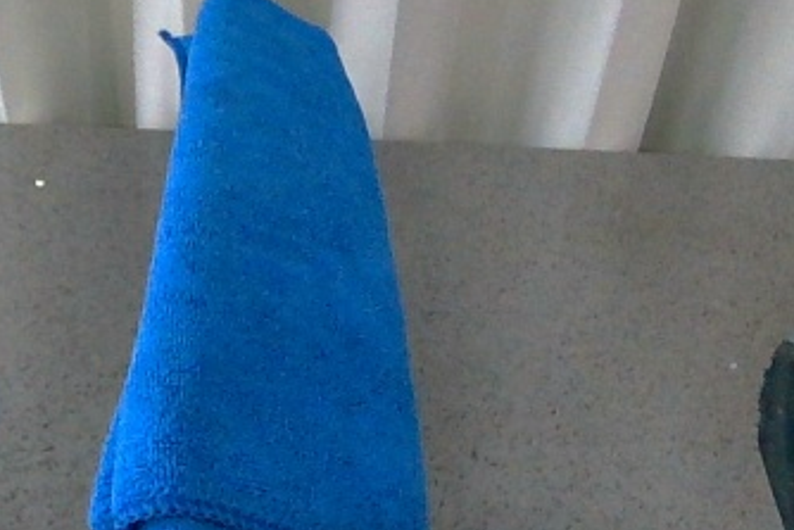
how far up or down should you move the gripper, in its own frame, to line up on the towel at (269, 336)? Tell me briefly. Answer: You'd move 13.2 cm down.
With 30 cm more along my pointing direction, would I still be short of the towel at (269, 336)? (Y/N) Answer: N
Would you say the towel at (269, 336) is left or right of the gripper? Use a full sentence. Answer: For alignment with the towel at (269, 336), the direction of travel is left.
